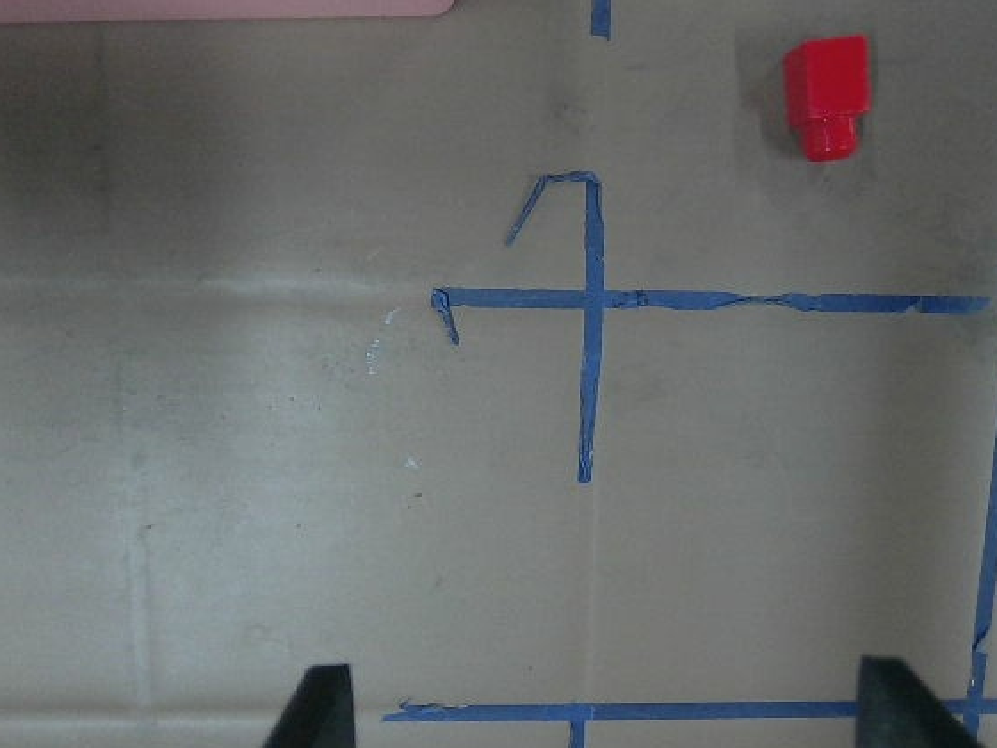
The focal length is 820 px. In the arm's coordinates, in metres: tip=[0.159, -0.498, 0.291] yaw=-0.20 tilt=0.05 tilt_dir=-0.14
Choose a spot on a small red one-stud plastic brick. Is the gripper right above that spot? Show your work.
Small red one-stud plastic brick: at (825, 97)
Where the gripper would land: (538, 438)
Gap right in the picture ≈ 0.143 m
Gap up in the picture ≈ 0.173 m
Picture right, in the arm's axes = (cos(yaw), sin(yaw)) = (cos(-0.20), sin(-0.20)) = (0.980, -0.199)
Picture up, in the arm's axes = (-sin(yaw), cos(yaw)) = (0.199, 0.980)
Move = gap right · picture right + gap up · picture up = 0.143 · (0.980, -0.199) + 0.173 · (0.199, 0.980) = (0.175, 0.141) m
Goal = tip + move = (0.159, -0.498) + (0.175, 0.141) = (0.334, -0.357) m
Distance to move = √(0.175² + 0.141²) = 0.225 m
Lined up (within 0.02 m)? 0.225 ≥ 0.02, so no
